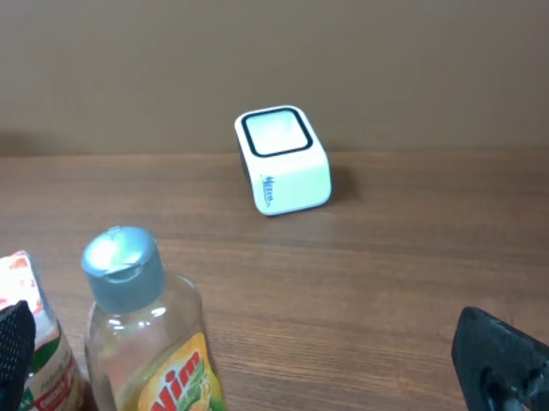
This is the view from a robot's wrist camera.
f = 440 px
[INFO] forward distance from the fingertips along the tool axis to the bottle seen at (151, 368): 6.2 cm
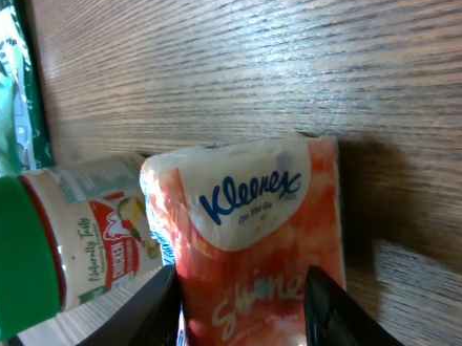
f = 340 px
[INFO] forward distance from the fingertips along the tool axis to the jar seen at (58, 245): 3.4 cm
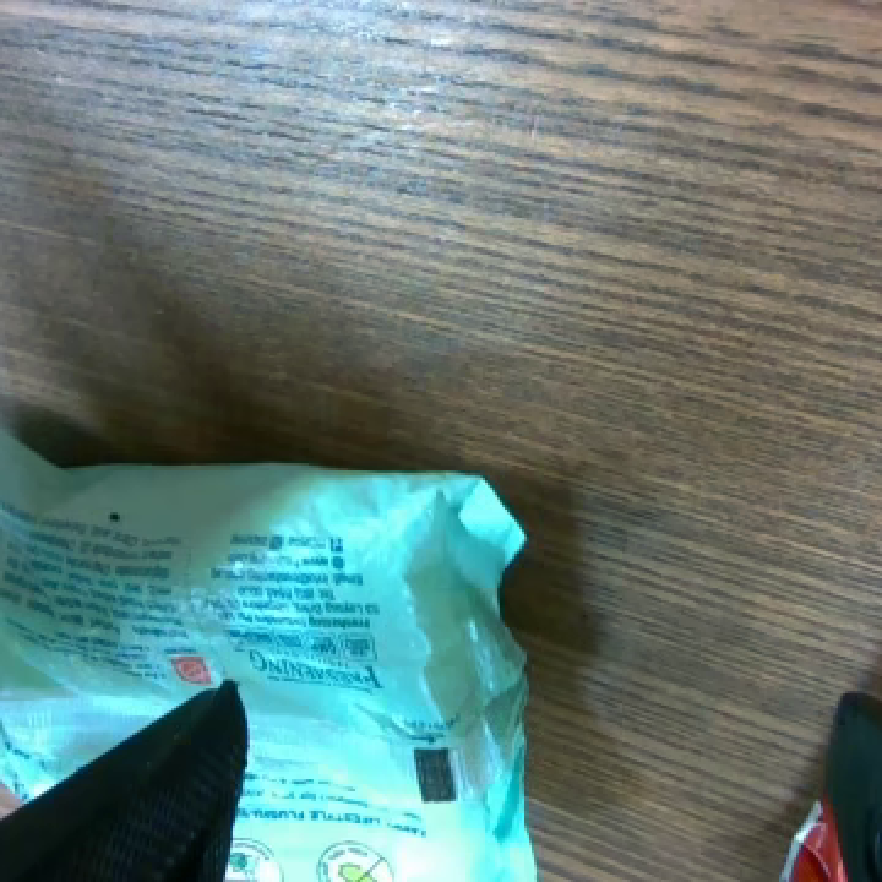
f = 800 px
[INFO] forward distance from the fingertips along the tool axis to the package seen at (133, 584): 2.9 cm
